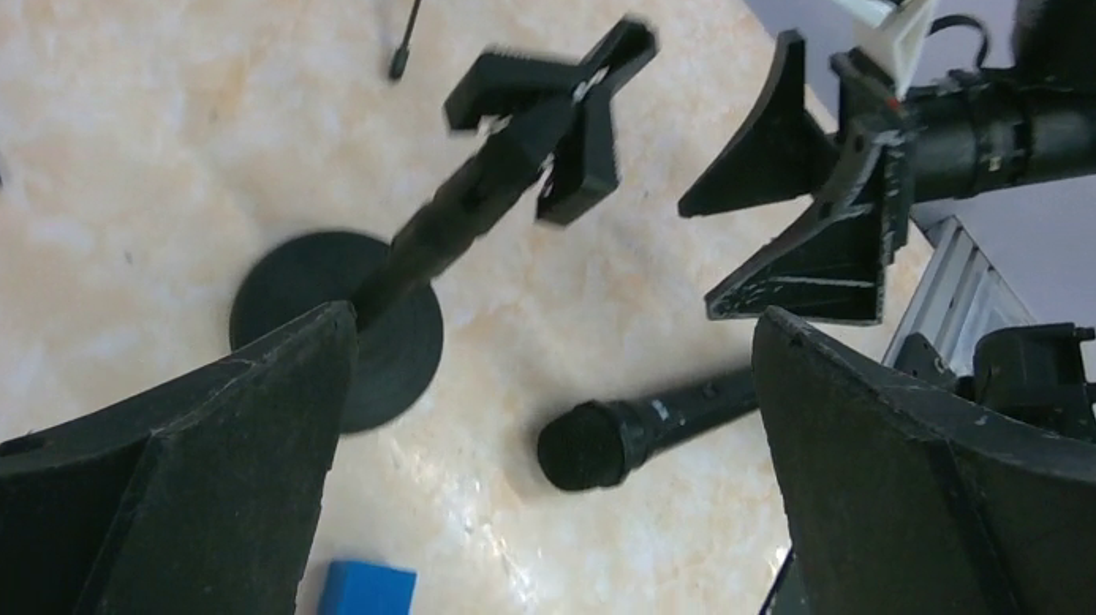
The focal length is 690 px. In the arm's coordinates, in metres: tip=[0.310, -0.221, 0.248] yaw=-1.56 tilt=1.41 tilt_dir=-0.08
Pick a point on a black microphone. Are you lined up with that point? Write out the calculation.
Black microphone: at (598, 441)
Going straight down, the gripper lands at: (311, 484)
Offset right in the picture ~ 0.138 m
Offset up in the picture ~ 0.029 m
Picture right, in the arm's axes = (cos(yaw), sin(yaw)) = (cos(-1.56), sin(-1.56)) = (0.011, -1.000)
Picture up, in the arm's axes = (-sin(yaw), cos(yaw)) = (1.000, 0.011)
Move = offset right * picture right + offset up * picture up = 0.138 * (0.011, -1.000) + 0.029 * (1.000, 0.011) = (0.031, -0.138) m
Goal = tip + move = (0.310, -0.221) + (0.031, -0.138) = (0.341, -0.359) m
Length of the move = sqrt(0.031**2 + (-0.138)**2) = 0.141 m
Lined up (within 0.02 m)? 0.141 >= 0.02, so no
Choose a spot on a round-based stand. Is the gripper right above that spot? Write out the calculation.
Round-based stand: at (315, 267)
Going straight down, the gripper lands at: (311, 484)
Offset right in the picture ~ -0.020 m
Offset up in the picture ~ 0.103 m
Picture right, in the arm's axes = (cos(yaw), sin(yaw)) = (cos(-1.56), sin(-1.56)) = (0.011, -1.000)
Picture up, in the arm's axes = (-sin(yaw), cos(yaw)) = (1.000, 0.011)
Move = offset right * picture right + offset up * picture up = -0.020 * (0.011, -1.000) + 0.103 * (1.000, 0.011) = (0.103, 0.021) m
Goal = tip + move = (0.310, -0.221) + (0.103, 0.021) = (0.413, -0.200) m
Length of the move = sqrt(0.103**2 + 0.021**2) = 0.105 m
Lined up (within 0.02 m)? 0.105 >= 0.02, so no
